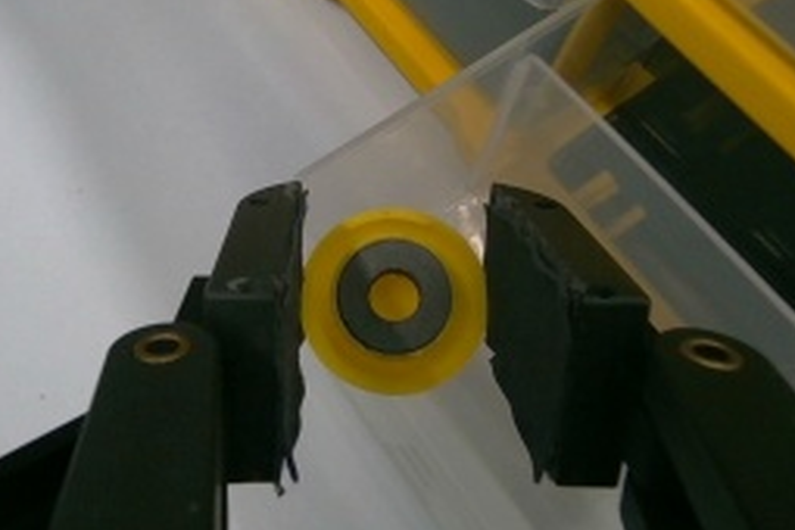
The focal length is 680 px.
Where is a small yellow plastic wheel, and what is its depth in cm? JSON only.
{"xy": [394, 272], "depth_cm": 8.7}
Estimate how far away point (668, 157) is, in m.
0.238
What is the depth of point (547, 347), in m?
0.076
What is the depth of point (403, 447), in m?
0.214
